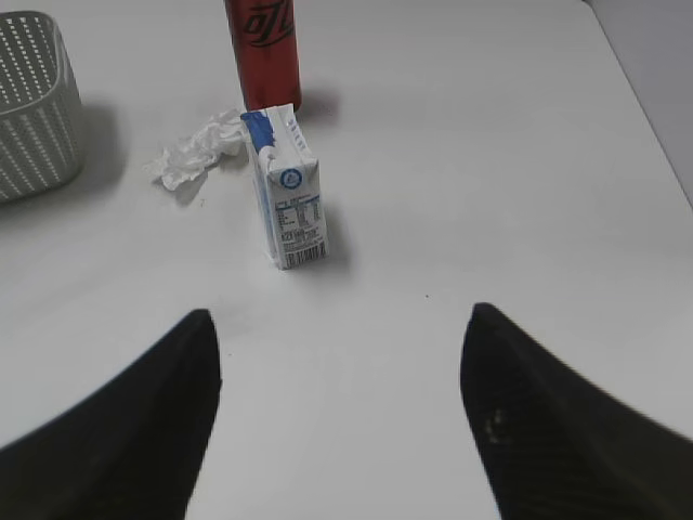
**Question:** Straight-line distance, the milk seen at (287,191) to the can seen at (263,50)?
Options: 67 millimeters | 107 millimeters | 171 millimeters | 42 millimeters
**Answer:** 171 millimeters

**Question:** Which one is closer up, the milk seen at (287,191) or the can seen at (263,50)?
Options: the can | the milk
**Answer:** the milk

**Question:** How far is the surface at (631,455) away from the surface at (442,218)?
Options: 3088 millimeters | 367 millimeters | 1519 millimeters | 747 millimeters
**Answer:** 367 millimeters

